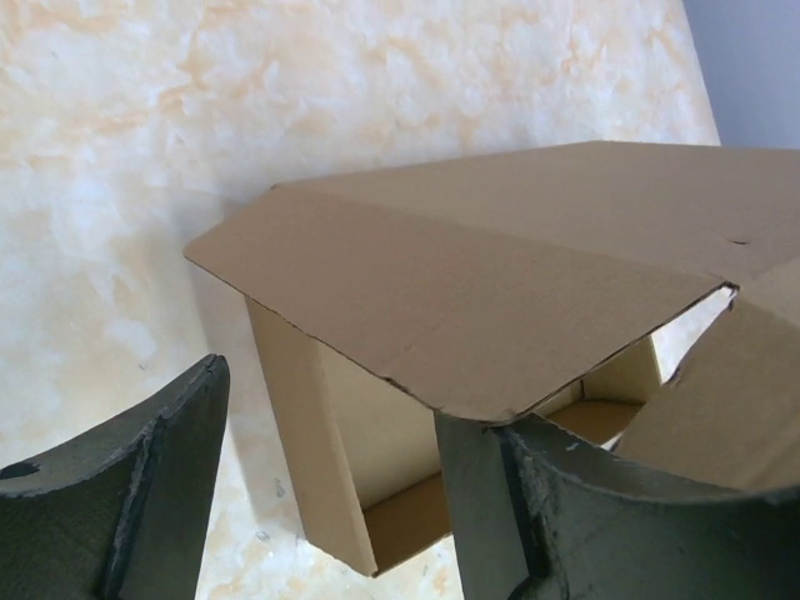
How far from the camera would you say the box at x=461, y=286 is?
15.3 cm
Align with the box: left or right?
right
